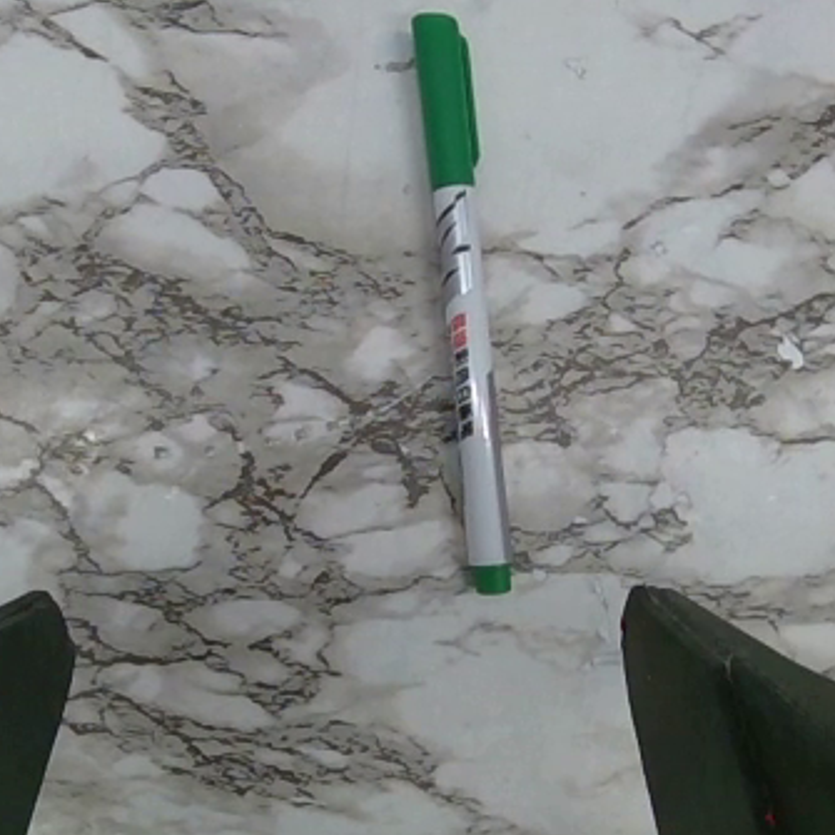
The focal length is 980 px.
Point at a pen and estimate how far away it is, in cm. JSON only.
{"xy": [439, 46], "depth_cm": 23.4}
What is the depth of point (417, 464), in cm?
24.5
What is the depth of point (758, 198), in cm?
25.9
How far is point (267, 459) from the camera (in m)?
0.239
